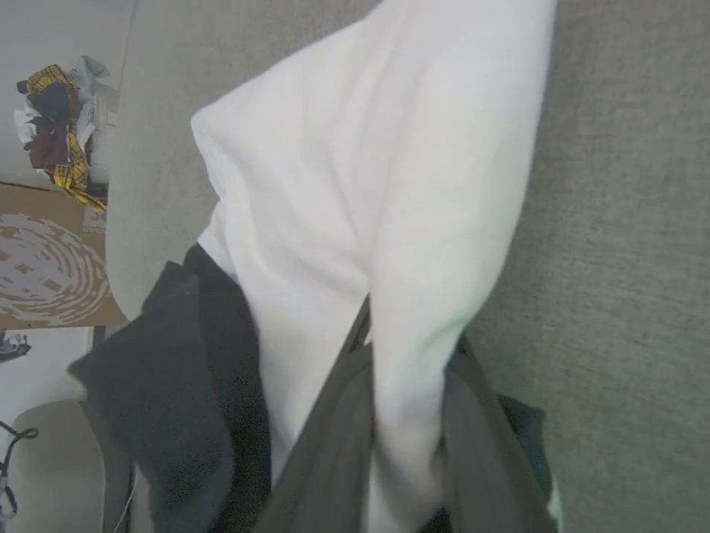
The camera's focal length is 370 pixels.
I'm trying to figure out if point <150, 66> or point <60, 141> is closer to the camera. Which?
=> Point <150, 66>
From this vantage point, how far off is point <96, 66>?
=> ~134.1 cm
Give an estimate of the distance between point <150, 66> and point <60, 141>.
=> ~124.8 cm
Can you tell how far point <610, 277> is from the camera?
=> ~8.7 cm
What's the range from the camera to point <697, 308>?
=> ~7.4 cm
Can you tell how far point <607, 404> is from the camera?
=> ~8.8 cm
